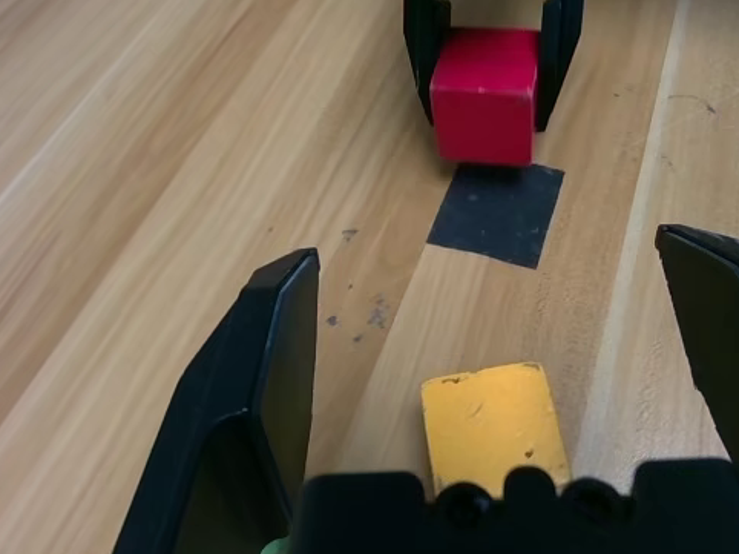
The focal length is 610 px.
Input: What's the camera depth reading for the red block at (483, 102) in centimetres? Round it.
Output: About 24 centimetres.
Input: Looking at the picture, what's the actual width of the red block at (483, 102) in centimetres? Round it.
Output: About 4 centimetres.
